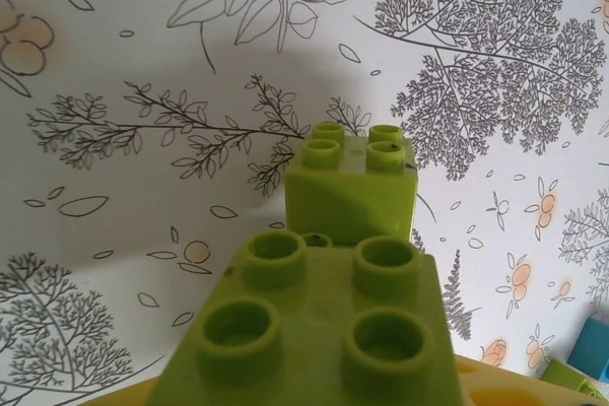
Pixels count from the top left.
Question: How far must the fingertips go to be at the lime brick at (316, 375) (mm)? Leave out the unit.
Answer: 43

